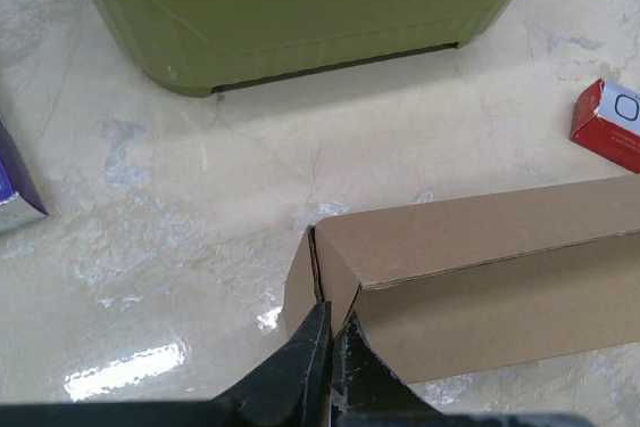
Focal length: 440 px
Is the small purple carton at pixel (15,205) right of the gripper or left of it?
left
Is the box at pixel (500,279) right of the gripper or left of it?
right
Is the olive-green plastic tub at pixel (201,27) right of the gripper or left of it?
left
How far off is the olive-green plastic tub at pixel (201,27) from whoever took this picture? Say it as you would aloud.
eleven inches
